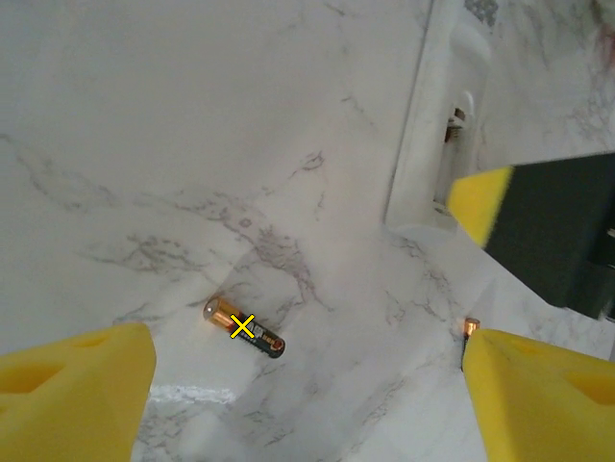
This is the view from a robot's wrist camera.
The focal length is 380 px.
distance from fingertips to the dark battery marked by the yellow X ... 0.069 m
